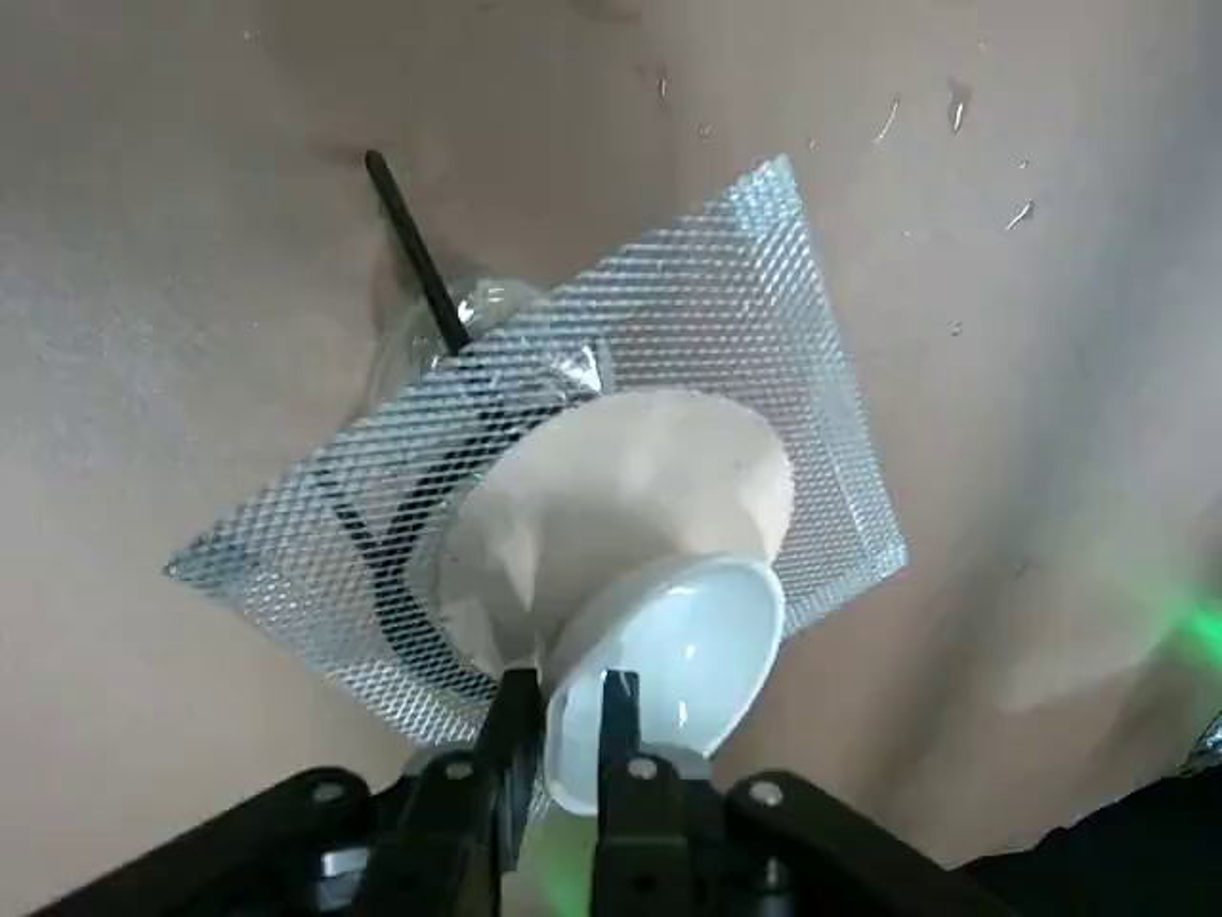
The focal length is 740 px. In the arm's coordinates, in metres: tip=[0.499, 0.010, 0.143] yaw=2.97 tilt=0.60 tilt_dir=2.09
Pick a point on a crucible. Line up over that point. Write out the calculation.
Crucible: pixel (688, 646)
Where the gripper would land: (575, 709)
Offset right in the picture ≈ 0.026 m
Offset up in the picture ≈ 0.007 m
Picture right, in the arm's axes = (cos(yaw), sin(yaw)) = (cos(2.97), sin(2.97)) = (-0.985, 0.171)
Picture up, in the arm's axes = (-sin(yaw), cos(yaw)) = (-0.171, -0.985)
Move = offset right * picture right + offset up * picture up = 0.026 * (-0.985, 0.171) + 0.007 * (-0.171, -0.985) = (-0.027, -0.002) m
New position = tip + move = (0.499, 0.010) + (-0.027, -0.002) = (0.472, 0.008) m
Distance to move = sqrt((-0.027)^2 + (-0.002)^2) = 0.027 m
Lined up to begin with (within 0.02 m)? 0.027 >= 0.02, so no
